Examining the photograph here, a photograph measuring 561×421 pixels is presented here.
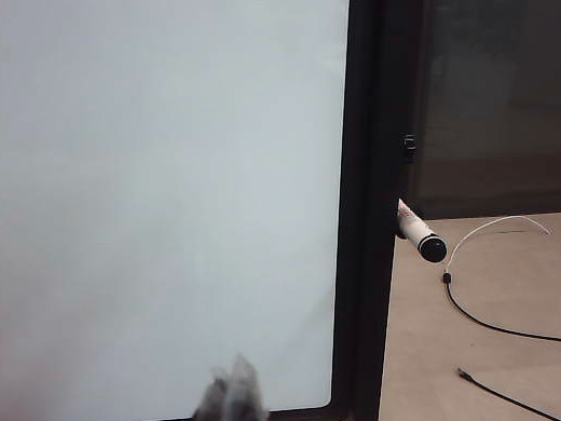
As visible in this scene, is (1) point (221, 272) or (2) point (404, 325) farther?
(2) point (404, 325)

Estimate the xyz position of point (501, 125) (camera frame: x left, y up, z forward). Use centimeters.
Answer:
(-91.7, 35.3, 204.9)

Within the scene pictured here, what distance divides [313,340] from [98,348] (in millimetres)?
158

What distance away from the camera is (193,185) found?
12.33 inches

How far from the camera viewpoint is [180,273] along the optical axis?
34.0 cm

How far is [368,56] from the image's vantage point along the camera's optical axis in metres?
0.281

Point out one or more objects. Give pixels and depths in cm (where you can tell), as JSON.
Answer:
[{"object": "pen", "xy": [420, 233], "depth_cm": 29.8}, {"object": "floor", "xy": [507, 374], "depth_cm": 136.6}, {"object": "white cable", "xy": [510, 217]}, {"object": "whiteboard", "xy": [131, 179], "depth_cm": 30.8}]

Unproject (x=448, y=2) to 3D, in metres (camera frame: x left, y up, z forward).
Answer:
(-0.616, 0.764, 1.799)

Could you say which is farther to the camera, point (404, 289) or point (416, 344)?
point (404, 289)

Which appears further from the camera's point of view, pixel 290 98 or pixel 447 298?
pixel 447 298

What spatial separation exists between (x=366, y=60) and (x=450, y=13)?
1.764 m

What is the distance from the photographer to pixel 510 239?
6.785ft

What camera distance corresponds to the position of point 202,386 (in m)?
0.384

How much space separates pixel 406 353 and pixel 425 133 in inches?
38.05

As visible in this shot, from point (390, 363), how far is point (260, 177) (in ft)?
4.006

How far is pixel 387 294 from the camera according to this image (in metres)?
0.347

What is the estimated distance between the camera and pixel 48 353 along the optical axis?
35.8cm

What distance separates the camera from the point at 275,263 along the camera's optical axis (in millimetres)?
343
